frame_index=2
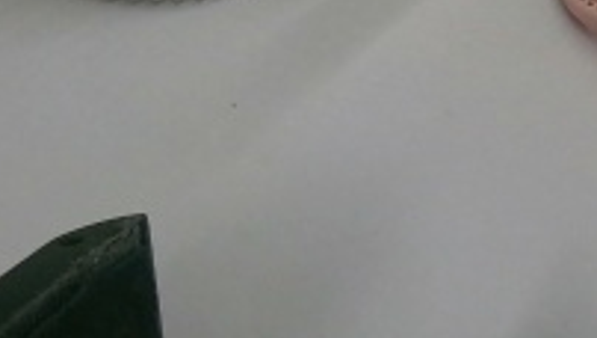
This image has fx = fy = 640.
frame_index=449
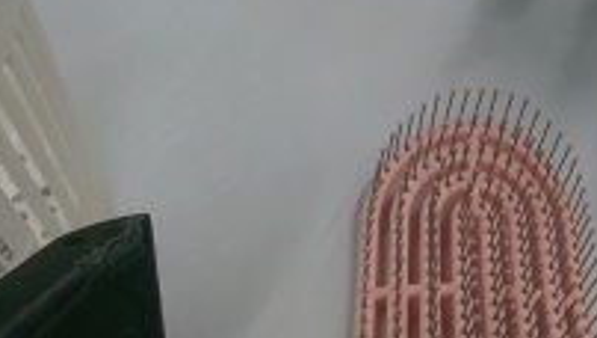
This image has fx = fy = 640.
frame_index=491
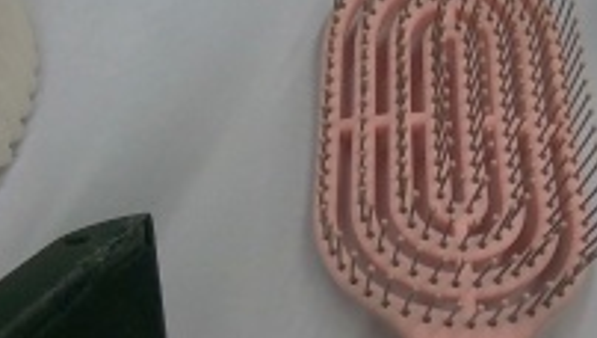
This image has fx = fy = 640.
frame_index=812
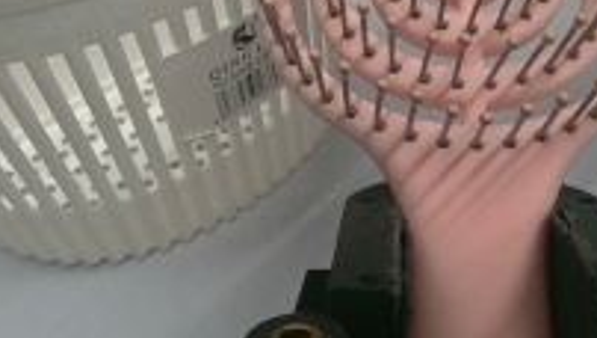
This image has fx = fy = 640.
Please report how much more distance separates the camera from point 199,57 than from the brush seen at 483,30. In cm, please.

9.2 centimetres

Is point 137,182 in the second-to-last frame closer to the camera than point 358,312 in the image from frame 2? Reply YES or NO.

NO

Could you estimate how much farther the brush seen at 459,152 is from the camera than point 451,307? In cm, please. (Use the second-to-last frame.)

2.5 centimetres

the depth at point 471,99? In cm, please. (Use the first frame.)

20.6 centimetres

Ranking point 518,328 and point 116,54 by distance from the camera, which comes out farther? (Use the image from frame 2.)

Point 116,54

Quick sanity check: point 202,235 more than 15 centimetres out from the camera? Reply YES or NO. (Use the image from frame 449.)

YES

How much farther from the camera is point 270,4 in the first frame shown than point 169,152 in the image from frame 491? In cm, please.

5.0 centimetres

